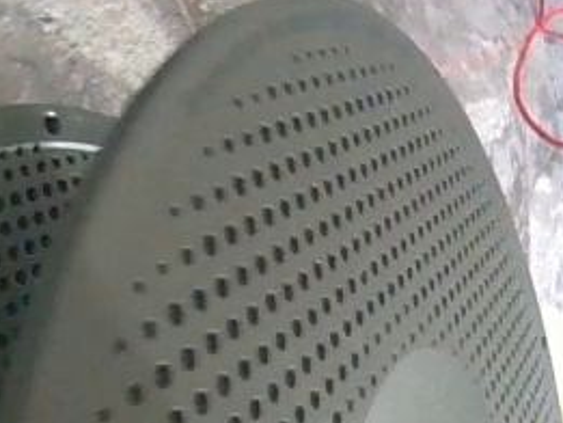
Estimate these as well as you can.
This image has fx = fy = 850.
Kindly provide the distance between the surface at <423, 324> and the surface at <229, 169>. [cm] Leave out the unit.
6.0
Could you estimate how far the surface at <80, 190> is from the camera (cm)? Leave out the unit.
7.2
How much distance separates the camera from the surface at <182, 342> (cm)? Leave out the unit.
7.7
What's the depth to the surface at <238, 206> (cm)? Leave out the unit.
9.1
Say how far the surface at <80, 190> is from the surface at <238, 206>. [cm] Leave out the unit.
2.3
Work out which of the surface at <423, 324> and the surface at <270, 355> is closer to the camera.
surface at <270, 355>
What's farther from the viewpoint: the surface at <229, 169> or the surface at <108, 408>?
surface at <229, 169>
